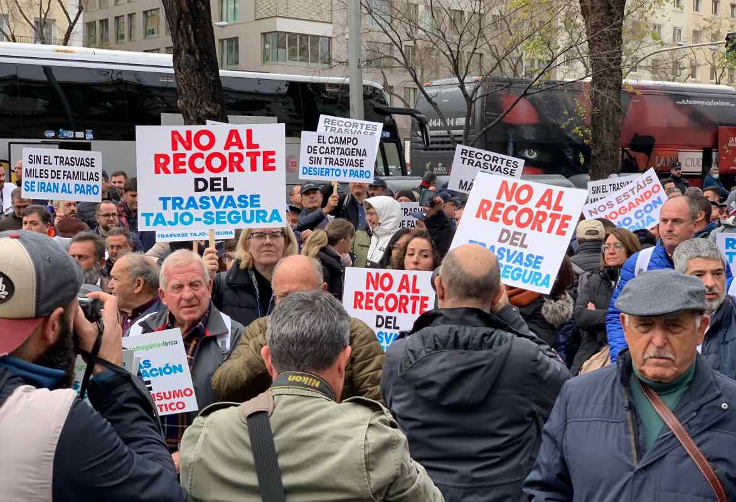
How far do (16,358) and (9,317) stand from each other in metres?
0.10

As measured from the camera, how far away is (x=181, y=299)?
4.78m

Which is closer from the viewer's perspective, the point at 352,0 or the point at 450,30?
the point at 352,0

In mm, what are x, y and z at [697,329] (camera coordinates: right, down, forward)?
(1048, 249, 3164)

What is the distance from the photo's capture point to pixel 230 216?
655 centimetres

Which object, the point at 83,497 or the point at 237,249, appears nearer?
the point at 83,497

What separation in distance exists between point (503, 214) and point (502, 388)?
2.66 metres

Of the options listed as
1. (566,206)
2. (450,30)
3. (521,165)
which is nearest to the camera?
(566,206)

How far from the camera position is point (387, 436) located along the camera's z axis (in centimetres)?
254

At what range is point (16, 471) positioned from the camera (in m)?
2.18

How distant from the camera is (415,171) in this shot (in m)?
26.7

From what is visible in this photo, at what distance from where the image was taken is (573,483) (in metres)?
3.10

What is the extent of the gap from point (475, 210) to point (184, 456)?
12.7 ft

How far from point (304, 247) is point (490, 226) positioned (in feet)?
5.46

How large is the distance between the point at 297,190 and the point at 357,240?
3.30m

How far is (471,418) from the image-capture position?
3631 mm

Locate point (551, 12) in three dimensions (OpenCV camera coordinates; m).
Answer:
(3.06, -3.97, 16.55)

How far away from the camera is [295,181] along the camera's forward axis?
21.3 metres

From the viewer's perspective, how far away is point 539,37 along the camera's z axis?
53.5 ft

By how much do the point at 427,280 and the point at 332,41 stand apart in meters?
45.8

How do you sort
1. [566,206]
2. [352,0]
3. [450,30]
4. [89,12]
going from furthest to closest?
[89,12] > [450,30] > [352,0] > [566,206]

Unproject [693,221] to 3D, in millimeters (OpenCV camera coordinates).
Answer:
(2255, -202, 6898)

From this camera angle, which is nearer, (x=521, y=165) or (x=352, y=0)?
(x=521, y=165)
